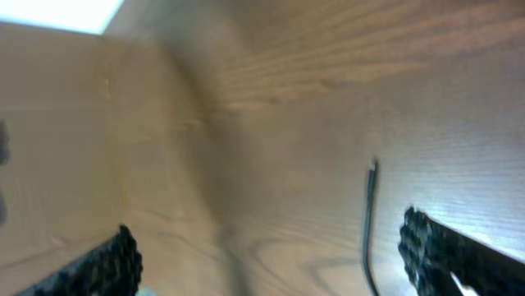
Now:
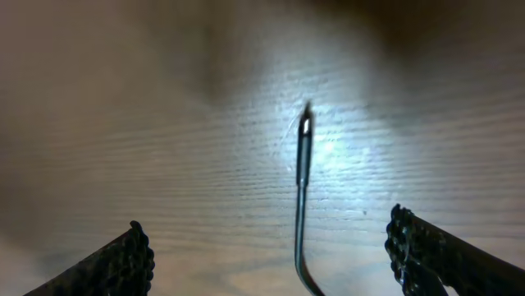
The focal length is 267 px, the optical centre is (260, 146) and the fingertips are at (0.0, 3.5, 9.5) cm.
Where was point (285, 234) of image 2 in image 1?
[359, 238]
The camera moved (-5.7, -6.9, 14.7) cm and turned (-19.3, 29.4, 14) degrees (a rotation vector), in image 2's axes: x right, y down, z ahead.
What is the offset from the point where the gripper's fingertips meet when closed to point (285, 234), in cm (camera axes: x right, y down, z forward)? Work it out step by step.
In image 1: (359, 238)
Lens distortion: small
With the camera's turn undone = (359, 238) rotated by (19.3, -29.4, -14) degrees = (223, 134)
Shift in y = 134 - 234 = -100 px
Pixels from centre = 134 - 146 = -12 px
Depth = (focal length * move down - pixels from centre * move ahead) / shift = (267 * (-6.9) - (-12) * 14.7) / (-100) = (-1842.3 - (-176.4)) / (-100) = -1665.9 / (-100) = 16.7 cm
Right of the camera = (x - centre x) * depth / focal length = (285 - 260) * 16.7 / 267 = 1.6 cm
Down from the camera = (y - centre y) * depth / focal length = (234 - 146) * 16.7 / 267 = 5.5 cm
Offset = (right, down, depth) - fingertips = (1.6, 5.5, 16.7) - (0.0, 3.5, 9.5) = (1.6, 2.0, 7.2) cm
Is that point where the fingertips would close? no
